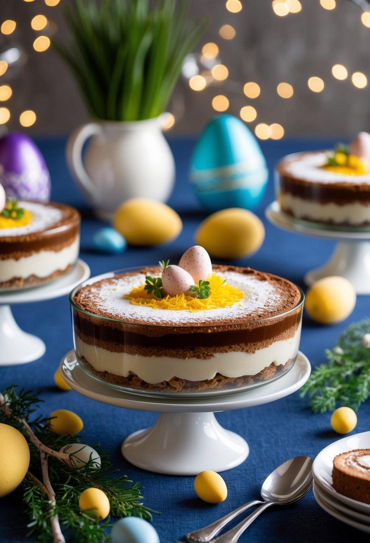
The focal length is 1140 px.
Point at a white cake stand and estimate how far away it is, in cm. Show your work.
Pixel: (184, 420)
Endpoints: (64, 379), (299, 387)
Span in pixels = √((299 − 64)² + (387 − 379)²) = 235 px
True span ≈ 20.1 cm
Distance = focal length × true span / span in pixels = 1140 × 20.1 / 235 = 97.5 cm
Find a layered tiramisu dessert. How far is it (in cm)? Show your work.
Pixel: (187, 326)
Endpoints: (73, 327), (299, 324)
Span in pixels = √((299 − 73)² + (327 − 324)²) = 226 px
True span ≈ 18.3 cm
Distance = focal length × true span / span in pixels = 1140 × 18.3 / 226 = 92.3 cm
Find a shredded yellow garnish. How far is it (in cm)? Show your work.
Pixel: (190, 302)
Endpoints: (124, 297), (244, 294)
Span in pixels = √((244 − 124)² + (297 − 294)²) = 120 px
True span ≈ 10.1 cm
Distance = focal length × true span / span in pixels = 1140 × 10.1 / 120 = 96.0 cm
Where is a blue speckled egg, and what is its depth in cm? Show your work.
Pixel: (228, 166)
Endpoints: (223, 115), (232, 206)
Span in pixels = √((232 − 223)² + (206 − 115)²) = 91 px
True span ≈ 13.7 cm
Distance = focal length × true span / span in pixels = 1140 × 13.7 / 91 = 171.6 cm
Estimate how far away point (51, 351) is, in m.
1.251
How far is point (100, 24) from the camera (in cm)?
167.0
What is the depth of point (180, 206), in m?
1.812
